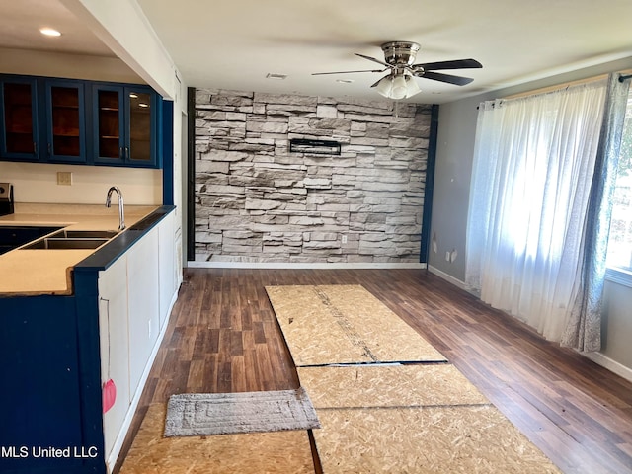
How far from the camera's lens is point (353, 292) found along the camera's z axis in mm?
5281

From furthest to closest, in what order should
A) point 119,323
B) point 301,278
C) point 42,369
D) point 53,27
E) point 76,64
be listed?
point 301,278
point 76,64
point 53,27
point 119,323
point 42,369

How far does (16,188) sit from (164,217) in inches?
71.6

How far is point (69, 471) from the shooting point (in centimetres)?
197

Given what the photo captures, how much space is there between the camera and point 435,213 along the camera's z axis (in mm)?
6555

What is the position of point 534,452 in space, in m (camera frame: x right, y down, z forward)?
(1.15, 1.14, 2.36)

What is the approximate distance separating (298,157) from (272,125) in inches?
22.0

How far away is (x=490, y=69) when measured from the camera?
4.09m

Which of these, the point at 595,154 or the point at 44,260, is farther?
the point at 595,154

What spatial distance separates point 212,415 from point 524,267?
10.5 feet

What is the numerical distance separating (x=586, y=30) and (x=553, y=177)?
1445mm

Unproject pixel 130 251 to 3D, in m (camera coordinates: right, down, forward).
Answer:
(-1.05, 0.08, 2.54)

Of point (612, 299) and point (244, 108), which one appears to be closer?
point (612, 299)

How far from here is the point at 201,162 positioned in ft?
19.6

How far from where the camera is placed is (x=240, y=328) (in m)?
4.01

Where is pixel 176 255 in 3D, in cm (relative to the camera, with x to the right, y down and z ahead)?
(-151, 20, 485)

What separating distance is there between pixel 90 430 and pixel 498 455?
198 centimetres

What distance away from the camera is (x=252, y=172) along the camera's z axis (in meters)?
6.14

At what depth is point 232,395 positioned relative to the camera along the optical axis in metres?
2.82

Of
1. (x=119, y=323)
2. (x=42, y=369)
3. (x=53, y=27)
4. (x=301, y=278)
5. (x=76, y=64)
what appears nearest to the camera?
(x=42, y=369)

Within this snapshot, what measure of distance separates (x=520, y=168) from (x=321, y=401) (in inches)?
122

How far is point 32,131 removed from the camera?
161 inches

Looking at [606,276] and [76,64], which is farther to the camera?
[76,64]
